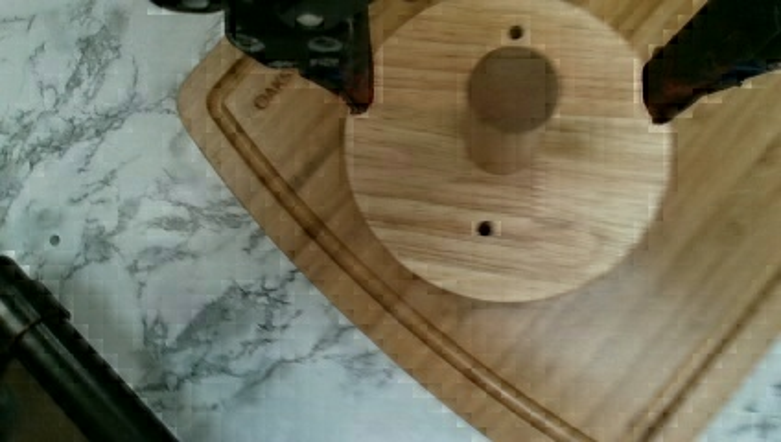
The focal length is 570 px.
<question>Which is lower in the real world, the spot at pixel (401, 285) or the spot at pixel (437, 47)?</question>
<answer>The spot at pixel (401, 285).</answer>
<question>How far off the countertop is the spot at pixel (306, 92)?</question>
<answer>1.8 centimeters.</answer>
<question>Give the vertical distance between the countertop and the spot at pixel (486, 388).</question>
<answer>1.5 centimeters.</answer>
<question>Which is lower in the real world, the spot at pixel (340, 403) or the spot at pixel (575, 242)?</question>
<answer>The spot at pixel (340, 403).</answer>
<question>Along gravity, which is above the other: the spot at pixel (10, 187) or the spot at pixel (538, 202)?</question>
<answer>The spot at pixel (538, 202).</answer>
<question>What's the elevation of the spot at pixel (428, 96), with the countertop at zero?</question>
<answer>4.2 centimeters.</answer>
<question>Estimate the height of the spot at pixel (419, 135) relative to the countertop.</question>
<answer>4.1 centimeters.</answer>
